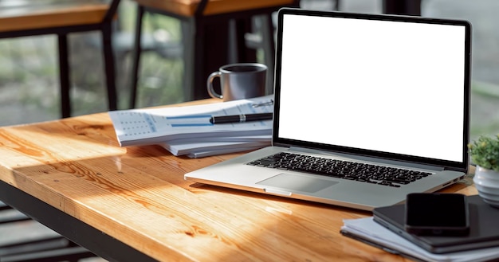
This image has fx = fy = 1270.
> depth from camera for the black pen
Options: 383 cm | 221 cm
221 cm
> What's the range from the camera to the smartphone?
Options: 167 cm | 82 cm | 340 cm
167 cm
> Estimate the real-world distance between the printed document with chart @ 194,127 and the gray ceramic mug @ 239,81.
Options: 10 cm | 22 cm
22 cm
